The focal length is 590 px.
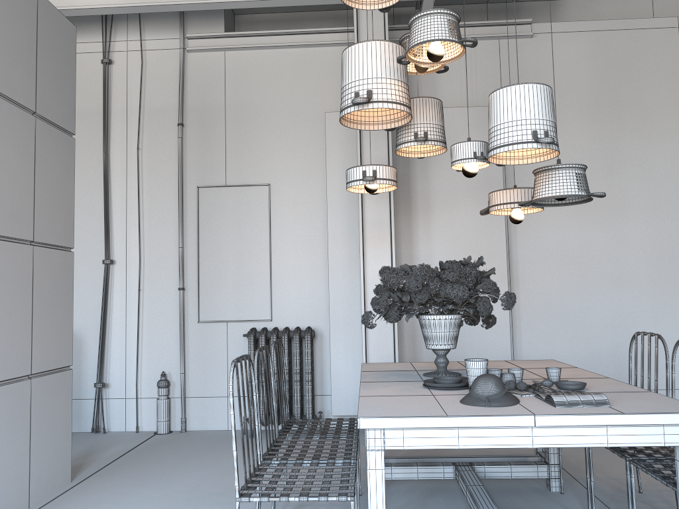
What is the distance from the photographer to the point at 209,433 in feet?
17.9

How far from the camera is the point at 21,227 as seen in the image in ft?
11.6

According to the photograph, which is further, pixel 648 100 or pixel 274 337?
pixel 648 100

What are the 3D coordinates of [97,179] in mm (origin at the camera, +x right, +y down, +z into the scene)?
(-2408, -741, 5843)

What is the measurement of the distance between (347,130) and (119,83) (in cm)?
238

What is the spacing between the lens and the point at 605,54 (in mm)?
5703

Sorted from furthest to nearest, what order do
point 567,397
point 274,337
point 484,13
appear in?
point 484,13
point 274,337
point 567,397

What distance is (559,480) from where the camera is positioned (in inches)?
143

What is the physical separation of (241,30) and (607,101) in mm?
3828

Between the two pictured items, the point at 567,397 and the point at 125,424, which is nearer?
the point at 567,397

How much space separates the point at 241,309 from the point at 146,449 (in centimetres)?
148

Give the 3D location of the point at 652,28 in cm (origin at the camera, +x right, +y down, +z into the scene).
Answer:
(303, -220, 570)

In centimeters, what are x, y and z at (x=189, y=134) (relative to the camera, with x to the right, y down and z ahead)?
(-149, -119, 583)

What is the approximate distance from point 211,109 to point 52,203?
7.61 ft

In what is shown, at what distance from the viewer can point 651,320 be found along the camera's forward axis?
5491 mm

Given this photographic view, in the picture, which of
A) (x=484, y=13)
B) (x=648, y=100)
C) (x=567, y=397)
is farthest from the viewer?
(x=484, y=13)

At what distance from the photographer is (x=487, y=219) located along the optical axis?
546cm

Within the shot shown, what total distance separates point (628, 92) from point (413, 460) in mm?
4069

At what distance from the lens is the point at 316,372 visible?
18.4 ft

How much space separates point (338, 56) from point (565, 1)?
8.34 feet

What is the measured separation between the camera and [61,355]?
3969 millimetres

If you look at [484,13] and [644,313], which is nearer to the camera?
[644,313]

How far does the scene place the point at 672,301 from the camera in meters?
5.49
